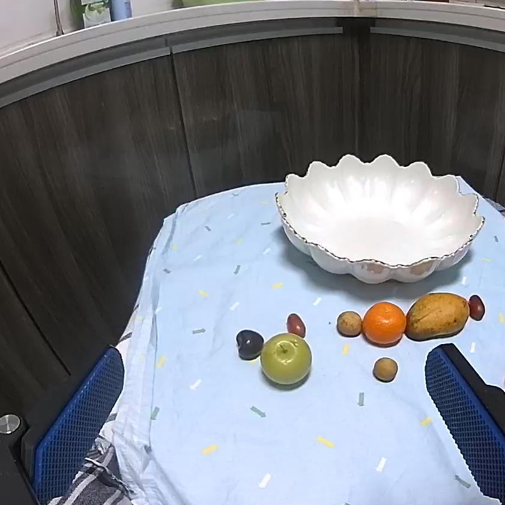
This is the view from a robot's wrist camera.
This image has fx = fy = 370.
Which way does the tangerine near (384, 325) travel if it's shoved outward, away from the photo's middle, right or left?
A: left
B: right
B

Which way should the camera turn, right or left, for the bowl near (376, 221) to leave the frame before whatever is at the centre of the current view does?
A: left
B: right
A

